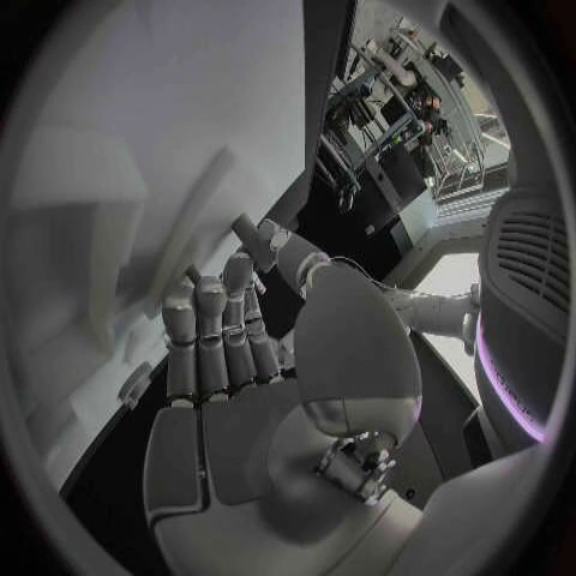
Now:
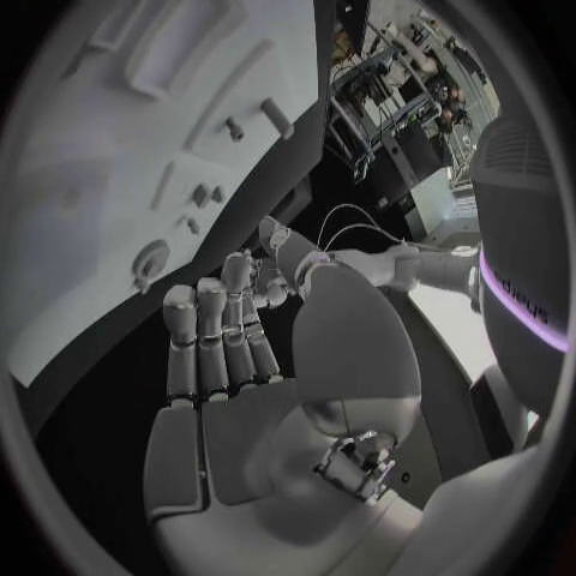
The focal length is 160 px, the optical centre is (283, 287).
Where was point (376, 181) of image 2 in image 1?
[362, 208]
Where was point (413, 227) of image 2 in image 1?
[399, 239]
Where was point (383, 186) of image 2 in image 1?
[369, 212]
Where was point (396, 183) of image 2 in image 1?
[382, 208]
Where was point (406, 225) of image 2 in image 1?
[392, 239]
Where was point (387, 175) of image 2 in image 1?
[372, 202]
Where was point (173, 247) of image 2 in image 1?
[155, 355]
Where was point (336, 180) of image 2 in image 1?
[321, 202]
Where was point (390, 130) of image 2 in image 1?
[375, 155]
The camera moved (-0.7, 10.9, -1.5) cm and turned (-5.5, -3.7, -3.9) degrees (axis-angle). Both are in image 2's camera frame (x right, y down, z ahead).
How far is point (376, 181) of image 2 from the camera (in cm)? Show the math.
Match in image 1: (362, 208)
Lens distortion: too large to triangulate
Depth ≈ 95.8 cm
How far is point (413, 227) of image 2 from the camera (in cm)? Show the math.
Match in image 1: (399, 239)
Lens distortion: too large to triangulate
Depth ≈ 235.6 cm
